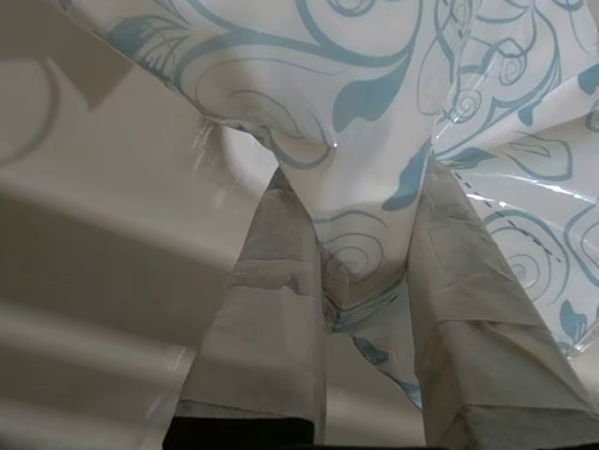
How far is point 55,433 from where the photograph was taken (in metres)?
0.316

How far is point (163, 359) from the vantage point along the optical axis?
0.392 metres

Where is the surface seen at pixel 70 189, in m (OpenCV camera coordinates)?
(-0.176, -0.027, 0.446)

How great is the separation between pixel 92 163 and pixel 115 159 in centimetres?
1.8

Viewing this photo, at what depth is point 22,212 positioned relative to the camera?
0.430 metres

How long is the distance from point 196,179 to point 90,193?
0.268ft

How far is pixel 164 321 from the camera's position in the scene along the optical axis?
422 mm

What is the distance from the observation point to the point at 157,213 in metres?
0.467

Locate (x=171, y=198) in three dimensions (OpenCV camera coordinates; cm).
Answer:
(-10.2, -2.1, 46.3)

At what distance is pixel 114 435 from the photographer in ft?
1.091

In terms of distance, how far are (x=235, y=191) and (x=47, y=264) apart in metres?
0.148

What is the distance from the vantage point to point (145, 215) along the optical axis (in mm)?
465

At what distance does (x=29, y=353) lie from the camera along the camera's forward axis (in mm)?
344

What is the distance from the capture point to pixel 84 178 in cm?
44.4

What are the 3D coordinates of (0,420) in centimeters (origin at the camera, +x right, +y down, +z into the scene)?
(-15.6, 10.2, 30.5)
